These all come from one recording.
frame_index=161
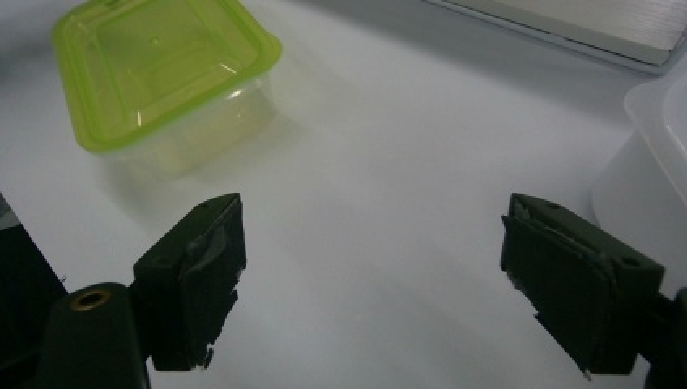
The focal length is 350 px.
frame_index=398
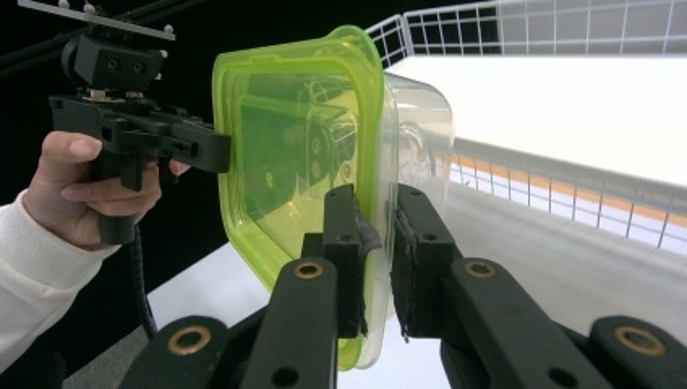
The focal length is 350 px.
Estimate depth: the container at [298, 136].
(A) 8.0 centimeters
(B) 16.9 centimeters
(B)

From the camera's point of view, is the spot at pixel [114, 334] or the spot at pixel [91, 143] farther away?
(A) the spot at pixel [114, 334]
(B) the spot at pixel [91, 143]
(A)

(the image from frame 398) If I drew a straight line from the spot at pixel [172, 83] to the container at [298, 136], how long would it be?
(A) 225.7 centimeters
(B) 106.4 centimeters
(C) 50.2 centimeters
(B)

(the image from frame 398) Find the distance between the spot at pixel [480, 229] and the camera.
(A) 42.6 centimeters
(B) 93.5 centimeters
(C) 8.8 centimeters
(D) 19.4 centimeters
(A)

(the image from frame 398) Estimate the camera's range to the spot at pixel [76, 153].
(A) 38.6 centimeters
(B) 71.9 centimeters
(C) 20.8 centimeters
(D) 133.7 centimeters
(C)

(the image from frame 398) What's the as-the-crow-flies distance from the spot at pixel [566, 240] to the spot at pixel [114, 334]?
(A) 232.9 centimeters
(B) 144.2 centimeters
(B)

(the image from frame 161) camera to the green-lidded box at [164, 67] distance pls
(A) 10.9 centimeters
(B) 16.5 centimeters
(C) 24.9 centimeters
(C)

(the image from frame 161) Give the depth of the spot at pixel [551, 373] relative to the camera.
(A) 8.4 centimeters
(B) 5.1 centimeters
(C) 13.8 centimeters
(C)

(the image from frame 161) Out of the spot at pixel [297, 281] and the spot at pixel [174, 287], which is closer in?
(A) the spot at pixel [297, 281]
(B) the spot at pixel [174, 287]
(B)

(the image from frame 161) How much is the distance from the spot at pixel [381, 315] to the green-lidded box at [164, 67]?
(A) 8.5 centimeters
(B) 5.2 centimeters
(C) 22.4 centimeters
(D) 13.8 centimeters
(C)

